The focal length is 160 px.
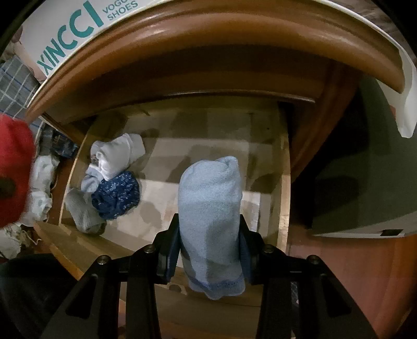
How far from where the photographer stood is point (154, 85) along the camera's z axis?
12.0 cm

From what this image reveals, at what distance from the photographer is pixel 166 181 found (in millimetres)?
261

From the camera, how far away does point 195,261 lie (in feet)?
0.294

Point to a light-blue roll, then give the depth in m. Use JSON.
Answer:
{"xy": [211, 208], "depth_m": 0.090}

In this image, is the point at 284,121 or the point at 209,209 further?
the point at 284,121

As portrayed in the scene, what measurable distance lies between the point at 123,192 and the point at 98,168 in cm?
7.9

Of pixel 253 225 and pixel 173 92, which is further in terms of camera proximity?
pixel 253 225

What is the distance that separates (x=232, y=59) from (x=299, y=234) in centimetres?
48.0

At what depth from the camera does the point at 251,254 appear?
0.074 m

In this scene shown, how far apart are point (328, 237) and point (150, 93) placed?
56.5 cm

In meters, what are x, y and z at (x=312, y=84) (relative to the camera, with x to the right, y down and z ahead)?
(0.077, -0.068, 0.086)

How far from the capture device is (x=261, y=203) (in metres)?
0.218

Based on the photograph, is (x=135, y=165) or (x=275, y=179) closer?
(x=275, y=179)

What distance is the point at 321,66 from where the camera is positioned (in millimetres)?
68

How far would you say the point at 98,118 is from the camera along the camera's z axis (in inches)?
10.86

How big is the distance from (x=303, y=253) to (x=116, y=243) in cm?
48.8

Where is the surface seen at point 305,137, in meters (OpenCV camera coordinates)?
(0.104, -0.043, 0.147)

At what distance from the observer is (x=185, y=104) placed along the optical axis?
0.286 m
